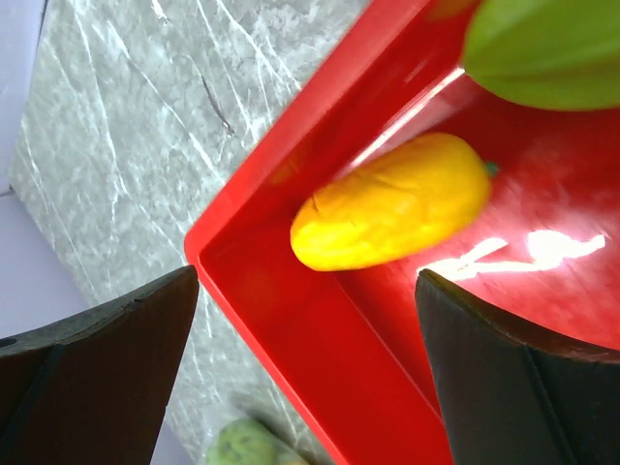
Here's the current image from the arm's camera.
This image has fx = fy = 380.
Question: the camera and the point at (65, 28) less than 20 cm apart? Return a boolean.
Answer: False

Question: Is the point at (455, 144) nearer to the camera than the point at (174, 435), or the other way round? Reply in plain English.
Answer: Should be the point at (455, 144).

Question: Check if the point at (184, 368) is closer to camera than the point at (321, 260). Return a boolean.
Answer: False

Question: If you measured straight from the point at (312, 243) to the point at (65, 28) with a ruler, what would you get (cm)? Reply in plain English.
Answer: 31.8 cm or so.

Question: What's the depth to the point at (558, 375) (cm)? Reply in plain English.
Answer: 6.0 cm, roughly.

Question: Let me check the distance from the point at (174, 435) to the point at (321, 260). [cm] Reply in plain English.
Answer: About 61.5 cm.

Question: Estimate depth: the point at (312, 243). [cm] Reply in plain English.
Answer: About 19.5 cm.

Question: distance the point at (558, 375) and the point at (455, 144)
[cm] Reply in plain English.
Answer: approx 10.5 cm

